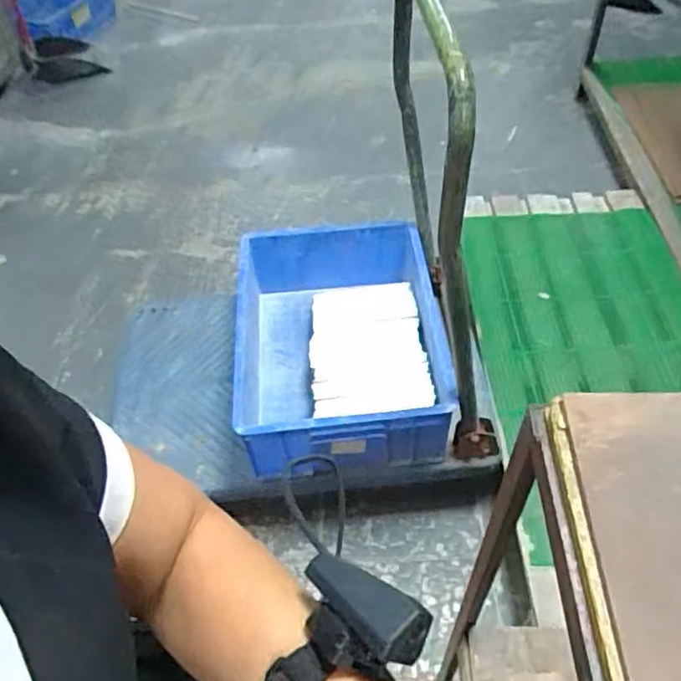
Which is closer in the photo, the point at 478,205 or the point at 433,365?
the point at 433,365

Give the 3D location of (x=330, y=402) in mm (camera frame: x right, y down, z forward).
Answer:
(-18, 106, 1093)

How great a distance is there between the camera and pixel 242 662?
346 millimetres

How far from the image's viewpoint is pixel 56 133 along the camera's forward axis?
226.1 cm

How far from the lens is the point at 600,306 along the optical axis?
1.40 m

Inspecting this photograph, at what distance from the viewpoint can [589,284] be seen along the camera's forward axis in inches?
56.41

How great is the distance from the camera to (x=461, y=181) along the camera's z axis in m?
0.69

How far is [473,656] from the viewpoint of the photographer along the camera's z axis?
32.19 inches

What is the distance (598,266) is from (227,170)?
134.9 centimetres

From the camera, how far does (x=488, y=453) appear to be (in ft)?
3.67

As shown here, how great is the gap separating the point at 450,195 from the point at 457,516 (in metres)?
0.73

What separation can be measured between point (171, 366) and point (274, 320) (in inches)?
9.34

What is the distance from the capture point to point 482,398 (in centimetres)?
118.9

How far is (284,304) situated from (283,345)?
0.356 feet

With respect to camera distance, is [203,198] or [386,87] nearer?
[203,198]

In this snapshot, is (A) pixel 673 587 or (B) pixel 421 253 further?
(B) pixel 421 253

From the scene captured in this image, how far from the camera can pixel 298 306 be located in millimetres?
1365

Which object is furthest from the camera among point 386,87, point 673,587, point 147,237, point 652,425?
point 386,87

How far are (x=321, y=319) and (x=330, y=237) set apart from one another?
0.631 feet

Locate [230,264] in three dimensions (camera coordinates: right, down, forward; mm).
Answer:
(-304, -209, 1773)

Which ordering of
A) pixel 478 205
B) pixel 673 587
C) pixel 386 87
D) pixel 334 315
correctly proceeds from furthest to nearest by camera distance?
1. pixel 386 87
2. pixel 478 205
3. pixel 334 315
4. pixel 673 587

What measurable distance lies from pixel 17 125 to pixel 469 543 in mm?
2087

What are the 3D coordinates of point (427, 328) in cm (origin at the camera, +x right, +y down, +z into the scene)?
(16.2, -2.3, 120.0)
